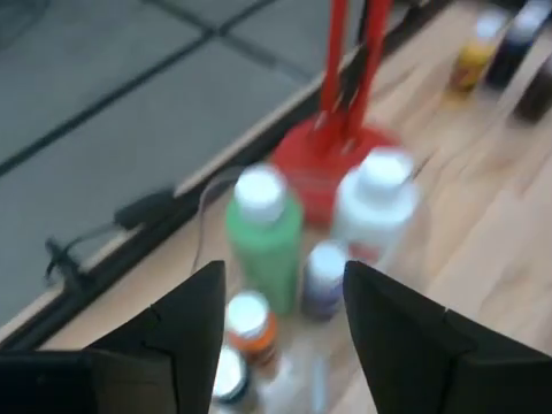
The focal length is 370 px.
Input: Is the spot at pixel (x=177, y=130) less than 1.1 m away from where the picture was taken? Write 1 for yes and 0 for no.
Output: 0
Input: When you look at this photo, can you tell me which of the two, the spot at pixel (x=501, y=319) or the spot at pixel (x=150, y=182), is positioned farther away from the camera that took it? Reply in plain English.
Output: The spot at pixel (x=150, y=182) is deeper.
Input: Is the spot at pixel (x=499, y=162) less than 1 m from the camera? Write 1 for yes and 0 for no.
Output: 1
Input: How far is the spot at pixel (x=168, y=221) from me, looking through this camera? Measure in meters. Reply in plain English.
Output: Looks like 0.38 m.
